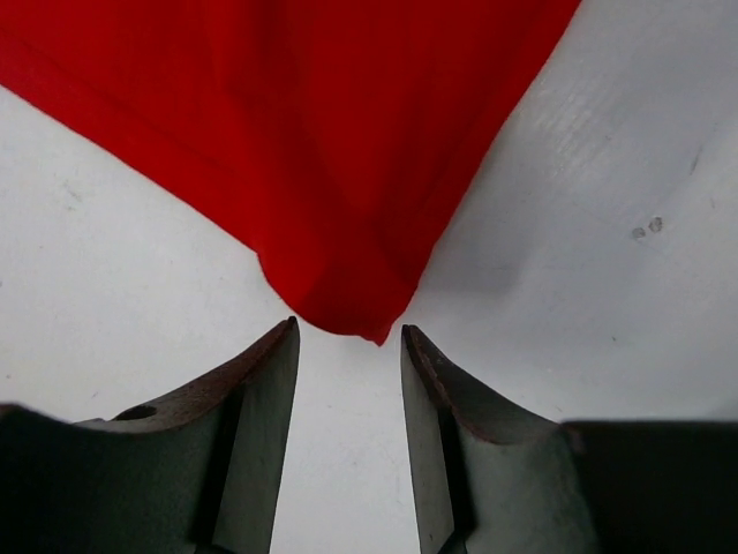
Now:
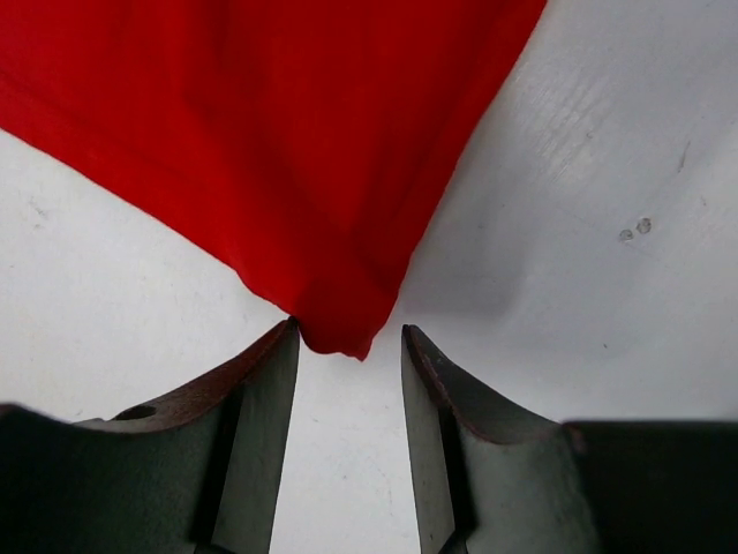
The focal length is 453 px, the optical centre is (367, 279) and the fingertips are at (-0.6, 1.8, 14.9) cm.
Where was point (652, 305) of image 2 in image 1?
[659, 300]
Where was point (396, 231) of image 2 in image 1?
[420, 223]
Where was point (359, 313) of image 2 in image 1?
[380, 300]
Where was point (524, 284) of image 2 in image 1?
[537, 276]
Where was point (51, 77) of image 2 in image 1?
[97, 65]
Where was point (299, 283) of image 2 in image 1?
[319, 272]
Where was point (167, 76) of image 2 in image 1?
[210, 68]
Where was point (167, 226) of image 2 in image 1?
[198, 212]
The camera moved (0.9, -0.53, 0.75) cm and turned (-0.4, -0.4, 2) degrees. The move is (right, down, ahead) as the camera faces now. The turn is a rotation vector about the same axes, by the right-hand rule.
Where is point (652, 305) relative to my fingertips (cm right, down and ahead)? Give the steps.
Same point in image 1: (659, 300)
Lens distortion: small
With the camera's turn undone = (659, 300) rotated by (0.4, 0.4, -2) degrees = (664, 287)
Disparity in y = 287 - 305 = -18 px
Pixels from centre = 287 - 279 = 8 px
Depth = (focal length * move down - pixels from centre * move ahead) / disparity = (453 * (-0.53) - 8 * 0.75) / (-18) = (-240.09 - 6) / (-18) = -246.09 / (-18) = 13.7 cm
Right of the camera = (x - centre x) * depth / focal length = (652 - 367) * 13.7 / 453 = 8.6 cm
Down from the camera = (y - centre y) * depth / focal length = (305 - 279) * 13.7 / 453 = 0.8 cm
Offset = (right, down, depth) - fingertips = (8.6, 0.8, 13.7) - (-0.6, 1.8, 14.9) = (9.2, -1.0, -1.2) cm
Is that point where the fingertips would close? no
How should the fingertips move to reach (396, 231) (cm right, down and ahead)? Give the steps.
Same point in image 1: (420, 223)
Lens distortion: small
With the camera's turn undone = (420, 223) rotated by (0.4, 0.4, -2) degrees = (421, 218)
Disparity in x = 421 - 396 = 25 px
Pixels from centre = 421 - 367 = 54 px
Depth = (focal length * move right - pixels from centre * move ahead) / disparity = (453 * 0.9 - 54 * 0.75) / 25 = (407.7 - 40.5) / 25 = 367.2 / 25 = 14.7 cm
Right of the camera = (x - centre x) * depth / focal length = (396 - 367) * 14.7 / 453 = 0.9 cm
Down from the camera = (y - centre y) * depth / focal length = (231 - 279) * 14.7 / 453 = -1.6 cm
Offset = (right, down, depth) - fingertips = (0.9, -1.6, 14.7) - (-0.6, 1.8, 14.9) = (1.5, -3.4, -0.2) cm
Is that point where the fingertips would close? no
